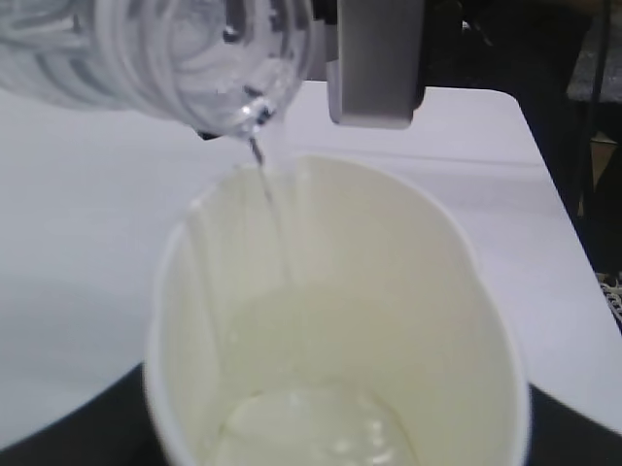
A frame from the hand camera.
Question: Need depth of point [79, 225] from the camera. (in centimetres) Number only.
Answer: 32.5

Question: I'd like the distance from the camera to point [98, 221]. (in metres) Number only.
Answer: 0.328

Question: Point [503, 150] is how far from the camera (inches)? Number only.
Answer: 16.2

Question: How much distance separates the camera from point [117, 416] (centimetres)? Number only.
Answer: 7.4

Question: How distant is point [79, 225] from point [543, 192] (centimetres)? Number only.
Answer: 33.4

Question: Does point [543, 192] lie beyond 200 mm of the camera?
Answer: yes

